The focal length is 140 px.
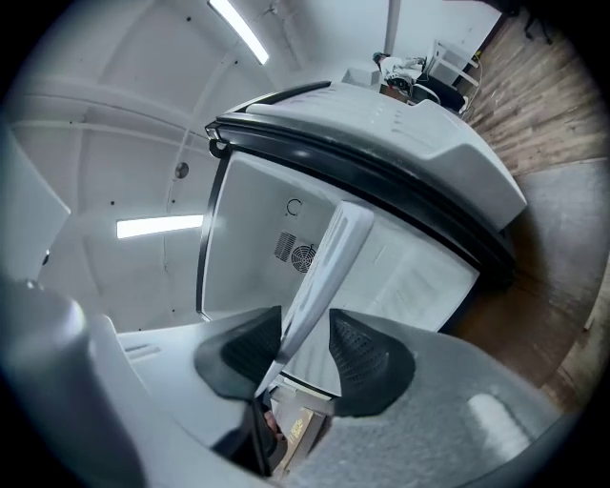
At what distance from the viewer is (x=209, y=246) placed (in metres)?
0.240

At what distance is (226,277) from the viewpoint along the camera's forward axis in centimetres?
32.3

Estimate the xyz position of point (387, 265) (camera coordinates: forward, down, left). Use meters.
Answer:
(0.340, 0.068, -0.212)

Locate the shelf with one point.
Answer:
(329,257)

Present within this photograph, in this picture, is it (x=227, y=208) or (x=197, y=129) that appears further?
(x=197, y=129)

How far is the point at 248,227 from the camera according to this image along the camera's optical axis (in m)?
0.315

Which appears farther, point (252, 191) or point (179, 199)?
point (179, 199)

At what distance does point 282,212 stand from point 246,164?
19.3 cm

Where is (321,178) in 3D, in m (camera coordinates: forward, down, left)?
(0.163, -0.072, -0.019)

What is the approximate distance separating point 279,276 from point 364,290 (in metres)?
0.257

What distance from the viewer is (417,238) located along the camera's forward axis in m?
0.148

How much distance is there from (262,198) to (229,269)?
185 mm

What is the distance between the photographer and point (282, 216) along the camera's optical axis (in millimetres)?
402

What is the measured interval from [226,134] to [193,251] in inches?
114.41

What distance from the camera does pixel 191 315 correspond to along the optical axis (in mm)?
2748

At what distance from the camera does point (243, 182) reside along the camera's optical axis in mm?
236

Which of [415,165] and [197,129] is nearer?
[415,165]

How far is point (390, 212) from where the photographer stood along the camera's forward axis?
0.150 meters
